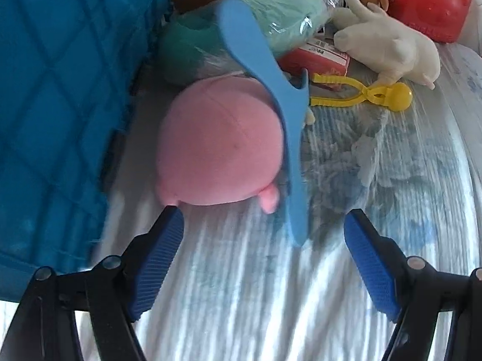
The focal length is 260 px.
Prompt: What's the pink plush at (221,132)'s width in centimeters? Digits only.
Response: 12.8

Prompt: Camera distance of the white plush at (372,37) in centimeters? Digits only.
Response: 39.1

